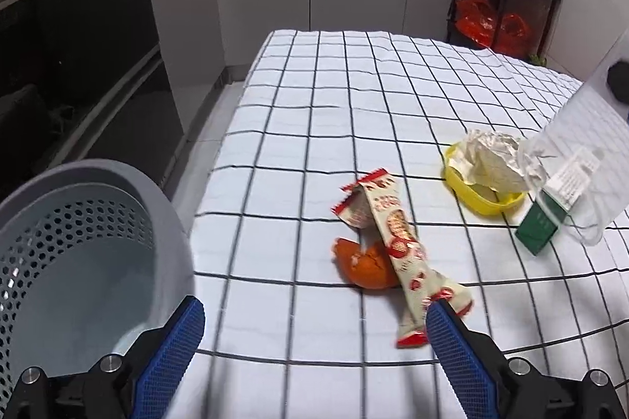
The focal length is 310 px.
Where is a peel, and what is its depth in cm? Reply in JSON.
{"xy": [362, 265], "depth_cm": 16.6}
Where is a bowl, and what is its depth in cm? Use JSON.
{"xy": [473, 196], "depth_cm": 21.2}
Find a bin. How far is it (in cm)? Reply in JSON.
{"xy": [60, 278], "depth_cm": 26.0}
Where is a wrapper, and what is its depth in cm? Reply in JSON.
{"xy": [398, 241], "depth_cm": 15.3}
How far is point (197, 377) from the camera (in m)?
0.14
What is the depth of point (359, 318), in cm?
16.6
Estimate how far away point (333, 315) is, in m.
0.17
